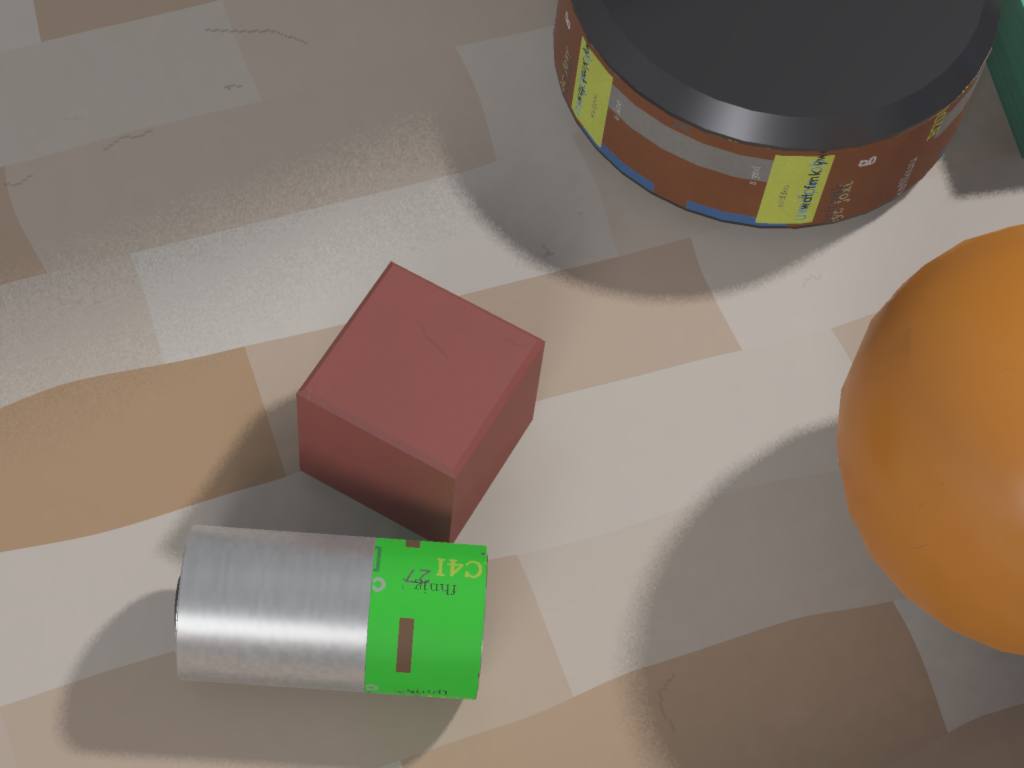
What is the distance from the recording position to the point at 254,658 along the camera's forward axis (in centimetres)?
34.0

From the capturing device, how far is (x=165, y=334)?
1.278ft

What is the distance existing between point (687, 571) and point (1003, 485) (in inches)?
2.80

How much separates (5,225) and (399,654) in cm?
12.4

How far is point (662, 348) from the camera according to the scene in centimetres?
39.5

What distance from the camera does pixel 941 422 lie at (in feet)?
1.07

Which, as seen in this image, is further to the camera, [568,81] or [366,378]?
[568,81]

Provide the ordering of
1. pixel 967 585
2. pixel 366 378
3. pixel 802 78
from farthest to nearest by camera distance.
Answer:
pixel 802 78
pixel 366 378
pixel 967 585

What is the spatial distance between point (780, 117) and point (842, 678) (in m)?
0.10

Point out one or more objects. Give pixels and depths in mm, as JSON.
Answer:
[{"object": "battery", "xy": [331, 612], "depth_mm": 338}]

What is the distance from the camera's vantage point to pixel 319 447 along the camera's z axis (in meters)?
0.36

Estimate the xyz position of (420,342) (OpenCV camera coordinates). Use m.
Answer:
(-0.016, -0.007, 0.356)

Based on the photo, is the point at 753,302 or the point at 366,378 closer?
the point at 366,378

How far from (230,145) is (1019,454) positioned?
17.2 centimetres

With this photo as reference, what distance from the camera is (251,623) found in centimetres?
33.7

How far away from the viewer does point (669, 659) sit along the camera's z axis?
14.36 inches

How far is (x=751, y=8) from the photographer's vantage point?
0.39m

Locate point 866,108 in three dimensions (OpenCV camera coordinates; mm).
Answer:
(65, -51, 382)
